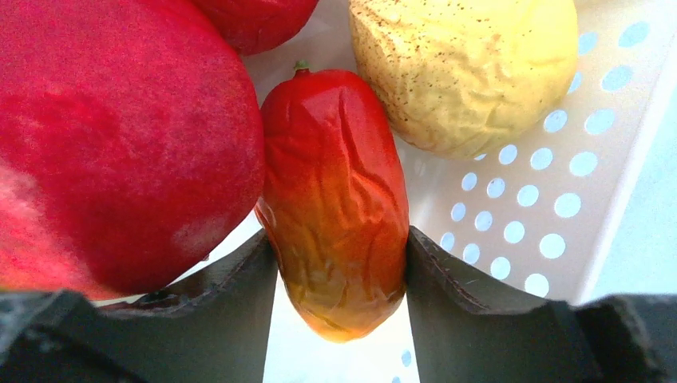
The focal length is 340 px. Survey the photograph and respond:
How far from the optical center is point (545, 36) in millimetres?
96

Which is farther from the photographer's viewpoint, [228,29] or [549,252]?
[549,252]

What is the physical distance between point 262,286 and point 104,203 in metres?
0.059

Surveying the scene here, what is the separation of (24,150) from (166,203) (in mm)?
25

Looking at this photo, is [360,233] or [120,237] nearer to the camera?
[120,237]

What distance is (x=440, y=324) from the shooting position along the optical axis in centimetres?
9.0

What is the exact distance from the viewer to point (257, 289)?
0.107 m

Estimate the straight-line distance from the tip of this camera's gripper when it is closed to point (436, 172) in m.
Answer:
0.060

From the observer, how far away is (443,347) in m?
0.088

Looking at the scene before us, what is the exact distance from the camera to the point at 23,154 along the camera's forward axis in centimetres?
6.1

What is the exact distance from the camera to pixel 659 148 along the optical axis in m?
0.240

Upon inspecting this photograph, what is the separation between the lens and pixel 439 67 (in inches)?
3.76

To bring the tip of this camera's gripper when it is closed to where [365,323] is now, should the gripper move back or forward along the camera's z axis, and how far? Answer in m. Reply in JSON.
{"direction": "back", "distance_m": 0.029}

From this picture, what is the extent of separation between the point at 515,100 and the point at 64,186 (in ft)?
0.362

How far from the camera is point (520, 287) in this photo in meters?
0.122

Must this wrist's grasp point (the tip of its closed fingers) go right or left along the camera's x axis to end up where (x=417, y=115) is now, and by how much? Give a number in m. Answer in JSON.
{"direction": "right", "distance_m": 0.024}

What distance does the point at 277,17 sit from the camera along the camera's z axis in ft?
0.314

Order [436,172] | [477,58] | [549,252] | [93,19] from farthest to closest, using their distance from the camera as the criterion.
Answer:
[436,172] > [549,252] > [477,58] > [93,19]

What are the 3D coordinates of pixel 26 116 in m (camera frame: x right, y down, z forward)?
(-0.056, -0.014, 0.060)

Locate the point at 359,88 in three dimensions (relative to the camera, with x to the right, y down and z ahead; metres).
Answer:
(0.006, -0.031, 0.104)

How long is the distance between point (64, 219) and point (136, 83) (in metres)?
0.029

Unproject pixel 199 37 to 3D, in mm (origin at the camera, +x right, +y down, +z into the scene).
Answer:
(-31, -34, 74)

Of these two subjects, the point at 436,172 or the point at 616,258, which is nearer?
the point at 436,172

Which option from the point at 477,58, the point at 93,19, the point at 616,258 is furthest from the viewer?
the point at 616,258

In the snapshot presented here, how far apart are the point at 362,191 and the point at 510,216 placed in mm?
68

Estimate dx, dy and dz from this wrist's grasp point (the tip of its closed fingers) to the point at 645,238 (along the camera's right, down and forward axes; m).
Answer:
(0.227, 0.017, 0.104)

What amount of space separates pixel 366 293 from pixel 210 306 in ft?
0.187
